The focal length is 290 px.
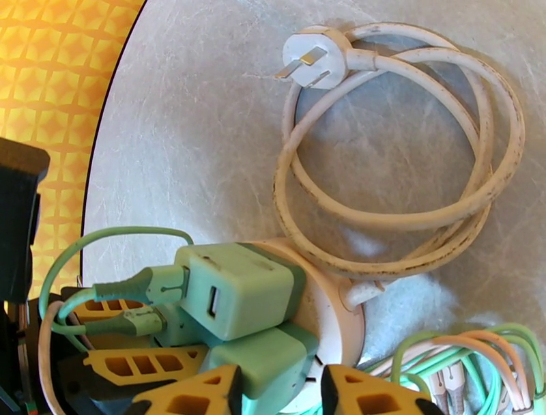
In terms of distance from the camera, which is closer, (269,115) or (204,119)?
(269,115)

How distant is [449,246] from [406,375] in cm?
6.3

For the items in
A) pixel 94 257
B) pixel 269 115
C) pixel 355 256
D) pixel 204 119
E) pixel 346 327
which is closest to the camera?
pixel 346 327

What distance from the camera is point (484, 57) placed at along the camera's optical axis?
0.093 m

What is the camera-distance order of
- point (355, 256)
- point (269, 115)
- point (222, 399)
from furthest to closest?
point (269, 115) → point (355, 256) → point (222, 399)

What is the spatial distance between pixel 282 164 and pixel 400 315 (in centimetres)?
10.1

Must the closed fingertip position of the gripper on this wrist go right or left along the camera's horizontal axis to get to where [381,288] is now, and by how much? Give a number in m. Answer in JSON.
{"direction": "right", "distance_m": 0.043}

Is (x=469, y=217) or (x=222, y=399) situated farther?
(x=469, y=217)

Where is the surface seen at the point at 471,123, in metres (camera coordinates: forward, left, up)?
(0.100, -0.085, 0.045)

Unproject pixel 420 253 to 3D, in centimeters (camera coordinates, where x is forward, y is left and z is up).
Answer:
(10.9, -5.8, -1.2)

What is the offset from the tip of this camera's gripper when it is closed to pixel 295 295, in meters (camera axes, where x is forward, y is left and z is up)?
(0.031, -0.004, 0.018)

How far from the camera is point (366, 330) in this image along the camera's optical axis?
14.0cm

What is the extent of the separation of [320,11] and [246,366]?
0.201 m

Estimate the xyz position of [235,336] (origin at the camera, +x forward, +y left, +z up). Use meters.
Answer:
(0.099, 0.017, -0.041)

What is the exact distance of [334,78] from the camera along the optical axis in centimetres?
13.4

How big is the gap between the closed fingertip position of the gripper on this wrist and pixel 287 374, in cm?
1.7

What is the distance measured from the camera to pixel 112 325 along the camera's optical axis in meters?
0.103

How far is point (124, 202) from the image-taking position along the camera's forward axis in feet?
1.033

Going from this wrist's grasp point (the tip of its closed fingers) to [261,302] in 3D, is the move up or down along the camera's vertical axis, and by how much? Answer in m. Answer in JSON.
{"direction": "up", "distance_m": 0.020}

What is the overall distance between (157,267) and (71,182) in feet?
1.645

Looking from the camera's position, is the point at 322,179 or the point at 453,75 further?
the point at 322,179

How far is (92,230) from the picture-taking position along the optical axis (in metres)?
0.415

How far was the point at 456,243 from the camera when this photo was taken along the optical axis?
10.1 cm

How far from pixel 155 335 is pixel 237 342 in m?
0.047

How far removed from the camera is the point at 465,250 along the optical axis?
109 millimetres

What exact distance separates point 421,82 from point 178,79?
22.6 centimetres

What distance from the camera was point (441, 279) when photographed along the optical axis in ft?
0.382
